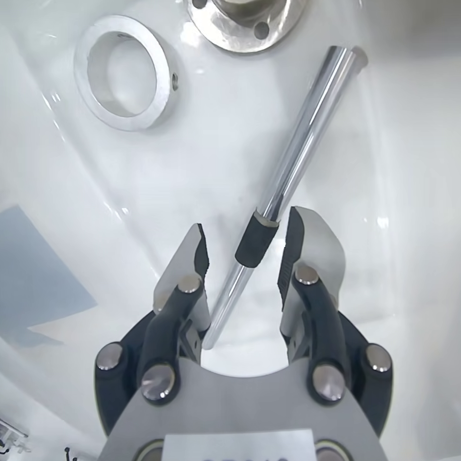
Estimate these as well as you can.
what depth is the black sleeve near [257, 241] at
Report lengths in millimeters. About 151 mm from the camera.
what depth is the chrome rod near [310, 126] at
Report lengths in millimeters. About 124 mm from the camera.
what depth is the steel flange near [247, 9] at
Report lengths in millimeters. About 101 mm from the camera.
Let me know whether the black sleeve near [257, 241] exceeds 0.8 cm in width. Yes
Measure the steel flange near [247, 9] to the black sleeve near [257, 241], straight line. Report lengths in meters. approx 0.127 m
